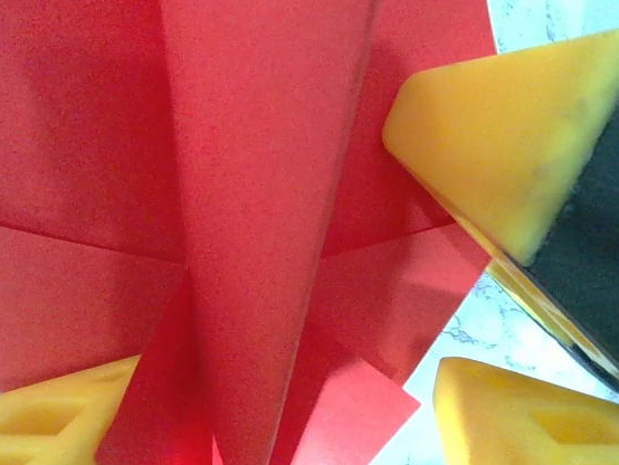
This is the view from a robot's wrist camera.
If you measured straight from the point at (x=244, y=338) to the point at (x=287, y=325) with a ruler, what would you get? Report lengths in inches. 0.5
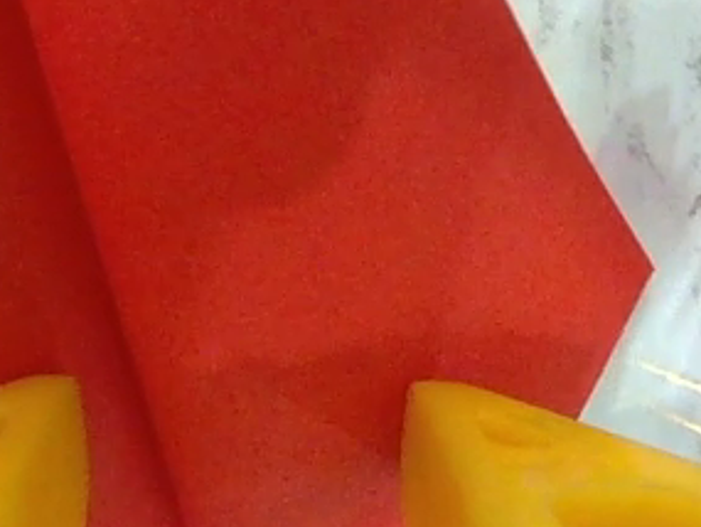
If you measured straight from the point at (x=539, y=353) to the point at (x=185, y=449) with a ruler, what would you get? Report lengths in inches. 1.6
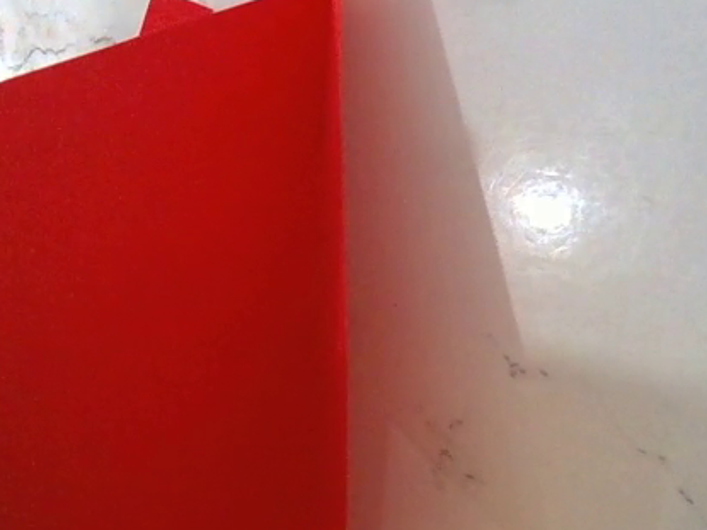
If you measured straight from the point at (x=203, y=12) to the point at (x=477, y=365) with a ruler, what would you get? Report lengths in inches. 3.5
